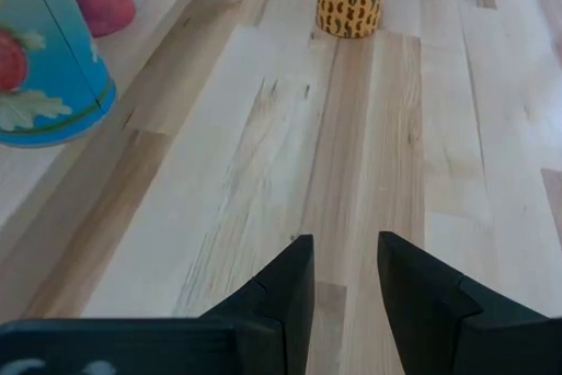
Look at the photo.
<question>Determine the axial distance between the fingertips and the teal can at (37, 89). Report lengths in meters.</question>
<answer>0.073</answer>
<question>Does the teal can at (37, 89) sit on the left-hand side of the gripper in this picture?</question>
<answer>yes</answer>
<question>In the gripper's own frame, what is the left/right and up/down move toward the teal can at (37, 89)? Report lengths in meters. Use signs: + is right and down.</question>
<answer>-0.139, -0.042</answer>
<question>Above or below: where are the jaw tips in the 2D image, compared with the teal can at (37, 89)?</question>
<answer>below</answer>
